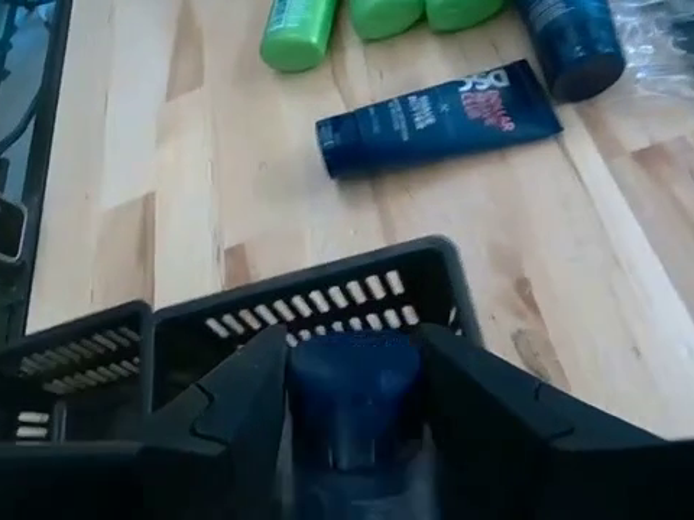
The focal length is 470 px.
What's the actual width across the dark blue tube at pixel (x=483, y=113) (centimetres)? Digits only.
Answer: 3.2
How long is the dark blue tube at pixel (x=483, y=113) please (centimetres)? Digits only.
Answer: 10.0
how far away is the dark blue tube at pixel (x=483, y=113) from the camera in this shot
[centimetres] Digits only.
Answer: 20.2
